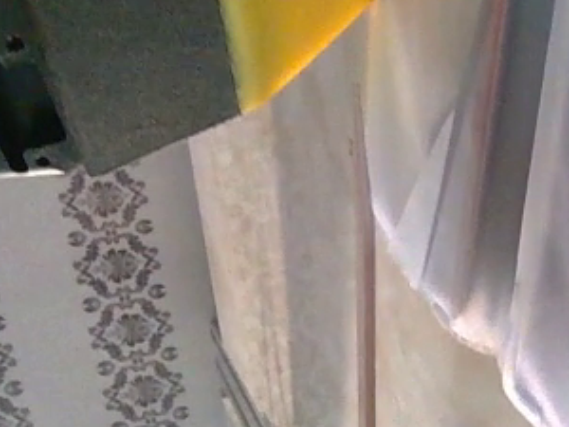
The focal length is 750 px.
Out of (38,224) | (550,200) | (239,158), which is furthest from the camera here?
(38,224)

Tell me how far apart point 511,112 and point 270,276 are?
0.267 metres

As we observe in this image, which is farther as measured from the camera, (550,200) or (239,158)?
(239,158)

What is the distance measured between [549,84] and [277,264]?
0.819 ft

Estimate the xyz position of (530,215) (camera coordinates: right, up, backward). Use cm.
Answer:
(3.8, 0.0, -11.2)

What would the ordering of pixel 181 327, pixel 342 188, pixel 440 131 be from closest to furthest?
1. pixel 440 131
2. pixel 342 188
3. pixel 181 327

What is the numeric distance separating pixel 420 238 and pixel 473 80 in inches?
1.40

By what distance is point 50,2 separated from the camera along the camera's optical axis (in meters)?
0.127

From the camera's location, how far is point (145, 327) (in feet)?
2.210

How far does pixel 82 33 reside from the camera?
0.131m

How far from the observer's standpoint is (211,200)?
519 millimetres

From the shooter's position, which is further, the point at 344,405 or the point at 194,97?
the point at 344,405

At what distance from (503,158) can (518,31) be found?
0.064ft

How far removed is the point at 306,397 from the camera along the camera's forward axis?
0.338 meters

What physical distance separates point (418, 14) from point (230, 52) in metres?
0.035

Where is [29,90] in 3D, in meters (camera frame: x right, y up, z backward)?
(-0.048, 0.023, -0.150)

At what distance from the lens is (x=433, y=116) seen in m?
0.134

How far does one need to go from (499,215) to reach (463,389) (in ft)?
0.204

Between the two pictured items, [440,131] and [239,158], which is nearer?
[440,131]

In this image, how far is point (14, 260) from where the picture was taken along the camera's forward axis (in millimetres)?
640

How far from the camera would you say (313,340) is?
0.305m

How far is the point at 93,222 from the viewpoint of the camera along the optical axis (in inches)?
25.53

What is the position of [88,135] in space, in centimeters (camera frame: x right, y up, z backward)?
(-3.6, 1.4, -14.5)
